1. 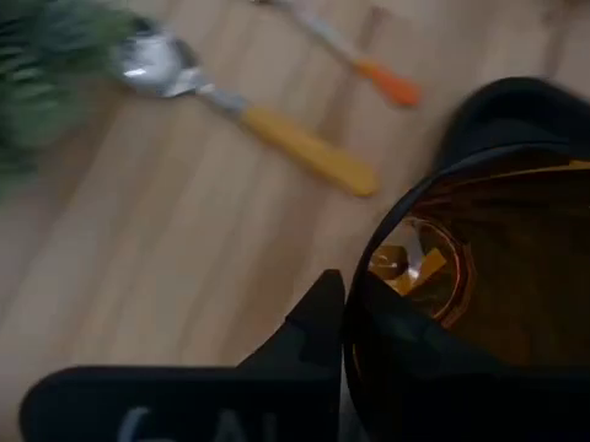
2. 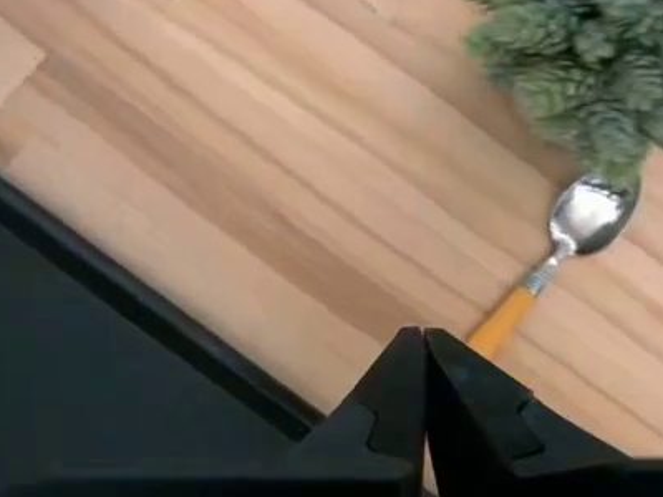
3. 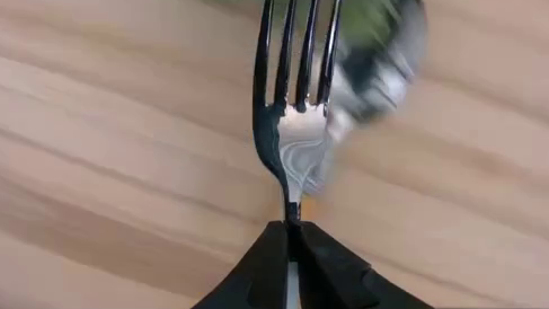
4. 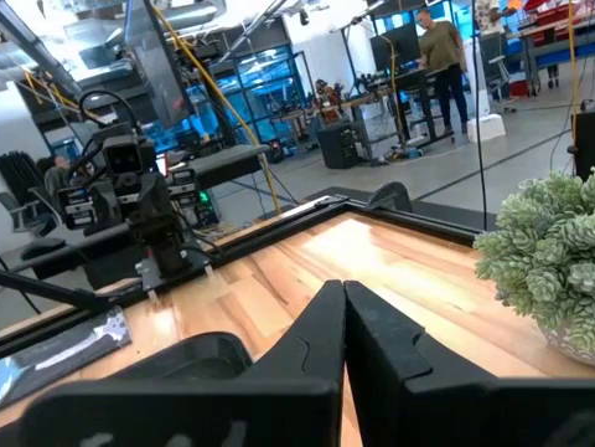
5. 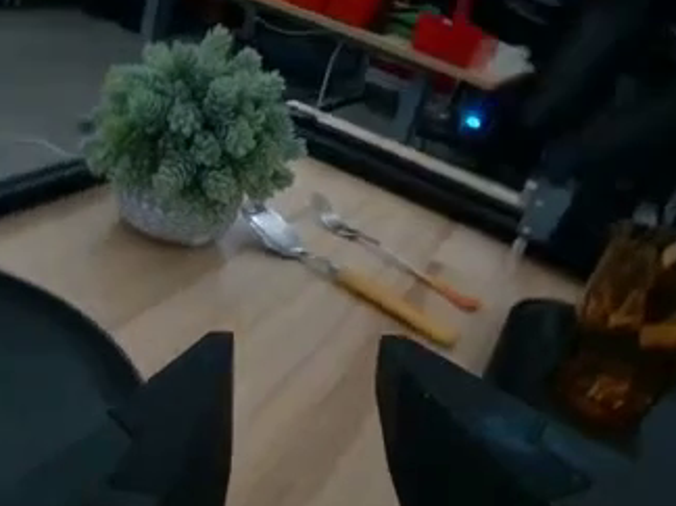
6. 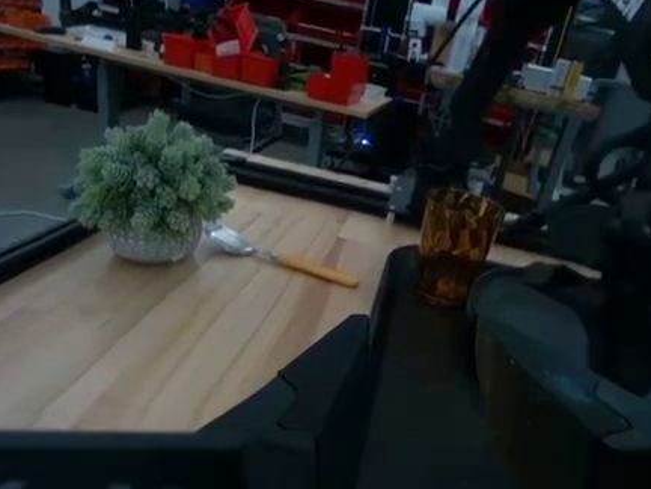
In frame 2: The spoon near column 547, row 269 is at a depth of 12.1 in.
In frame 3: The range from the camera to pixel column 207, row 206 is 7.1 in.
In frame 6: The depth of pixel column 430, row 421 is 14.5 in.
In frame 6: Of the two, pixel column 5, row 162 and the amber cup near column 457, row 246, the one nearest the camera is the amber cup near column 457, row 246.
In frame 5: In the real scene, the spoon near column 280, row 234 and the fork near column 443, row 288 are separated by 5.4 in, point to point.
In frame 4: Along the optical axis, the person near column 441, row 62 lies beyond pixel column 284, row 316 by 143.0 in.
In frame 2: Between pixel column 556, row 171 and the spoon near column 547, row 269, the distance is 2.5 in.
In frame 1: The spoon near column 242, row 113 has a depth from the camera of 9.8 in.
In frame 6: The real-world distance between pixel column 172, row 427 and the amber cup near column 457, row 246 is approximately 12.6 in.
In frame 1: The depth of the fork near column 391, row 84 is 10.5 in.
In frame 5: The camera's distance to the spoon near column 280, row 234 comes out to 20.8 in.
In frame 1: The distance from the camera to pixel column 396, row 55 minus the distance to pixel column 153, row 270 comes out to 1.5 in.
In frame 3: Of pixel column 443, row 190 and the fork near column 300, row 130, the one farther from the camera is pixel column 443, row 190.
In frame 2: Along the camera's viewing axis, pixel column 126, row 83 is 12.7 in out.
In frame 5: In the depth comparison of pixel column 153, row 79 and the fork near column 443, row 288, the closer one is pixel column 153, row 79.
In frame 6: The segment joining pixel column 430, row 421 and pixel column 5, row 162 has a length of 142.3 in.
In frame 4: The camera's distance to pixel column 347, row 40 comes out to 205.4 in.
